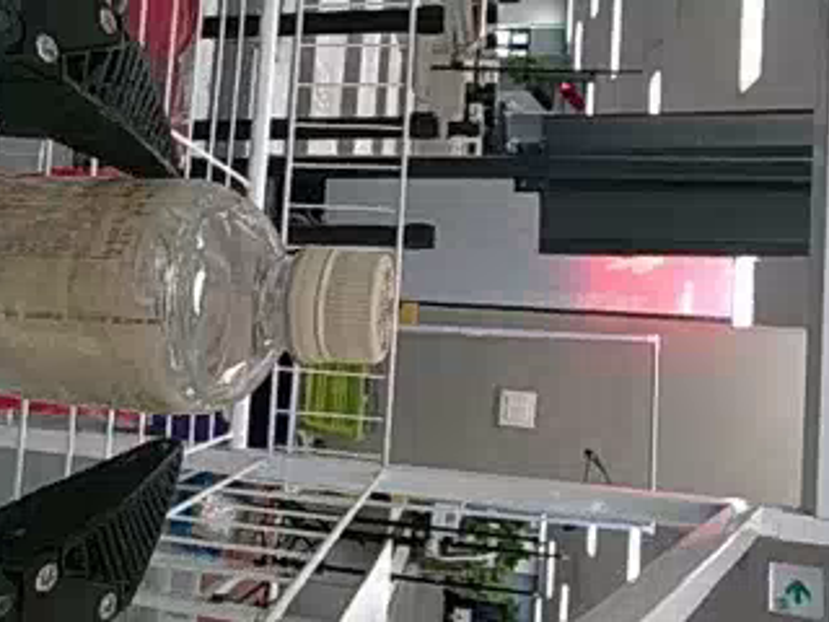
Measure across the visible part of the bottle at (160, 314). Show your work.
True size ≈ 5.7 cm
Opposite edges: (159, 411), (162, 182)
Apparent size = √((162 − 159)² + (411 − 182)²) = 229 px
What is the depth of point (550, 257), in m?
1.971
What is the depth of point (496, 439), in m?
1.920
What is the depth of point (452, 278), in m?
2.025
